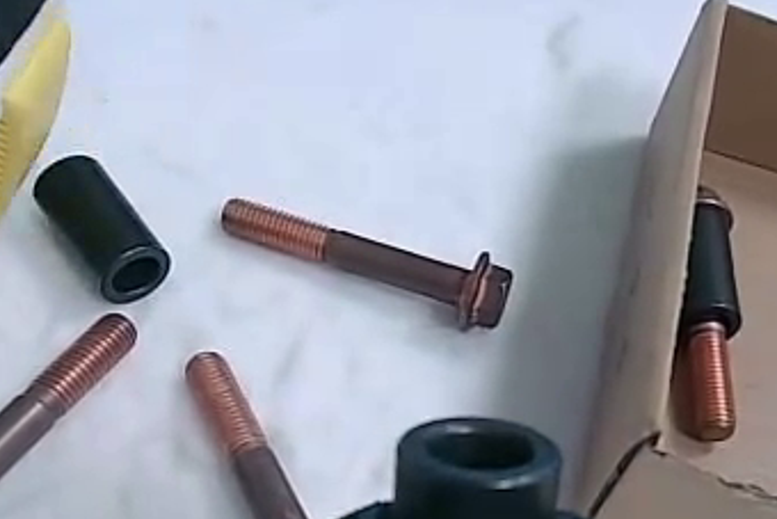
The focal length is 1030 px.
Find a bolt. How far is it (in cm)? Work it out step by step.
Location: (474, 289)
Edges: (247, 241), (506, 297)
Apparent size = √((506 - 247)² + (297 - 241)²) = 265 px
True size ≈ 6.9 cm
Depth = focal length · true size / apparent size = 1030 · 6.9 / 265 = 26.8 cm
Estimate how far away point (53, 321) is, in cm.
23.8
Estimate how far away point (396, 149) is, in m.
0.295
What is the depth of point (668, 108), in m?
0.293
